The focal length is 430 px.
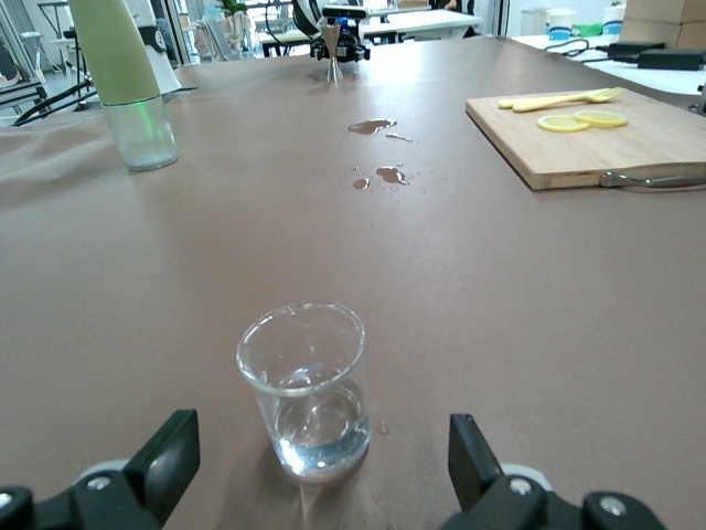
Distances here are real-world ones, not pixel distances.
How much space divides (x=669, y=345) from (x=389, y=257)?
17.8cm

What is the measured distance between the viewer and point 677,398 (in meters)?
0.195

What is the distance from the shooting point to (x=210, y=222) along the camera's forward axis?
401 mm

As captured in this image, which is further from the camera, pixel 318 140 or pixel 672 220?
pixel 318 140

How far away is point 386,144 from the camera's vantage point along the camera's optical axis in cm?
55.7

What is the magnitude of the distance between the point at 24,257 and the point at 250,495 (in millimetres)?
335

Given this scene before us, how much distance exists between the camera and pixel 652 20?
98.5cm

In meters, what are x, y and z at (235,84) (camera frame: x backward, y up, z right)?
(-1.110, 0.476, -0.314)

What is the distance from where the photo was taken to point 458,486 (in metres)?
0.136

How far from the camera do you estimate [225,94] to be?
0.991 metres

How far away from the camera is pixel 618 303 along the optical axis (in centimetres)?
25.5

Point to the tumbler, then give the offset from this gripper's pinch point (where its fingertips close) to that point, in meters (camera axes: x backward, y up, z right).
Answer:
(307, 390), offset (-0.018, 0.007, -0.010)

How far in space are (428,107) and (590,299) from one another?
1.743 ft

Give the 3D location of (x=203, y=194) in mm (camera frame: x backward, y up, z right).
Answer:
(-463, 78, -165)

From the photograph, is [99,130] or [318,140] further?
[99,130]

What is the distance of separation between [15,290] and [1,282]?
0.081ft

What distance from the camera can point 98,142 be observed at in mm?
696

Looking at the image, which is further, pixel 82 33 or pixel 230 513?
pixel 82 33
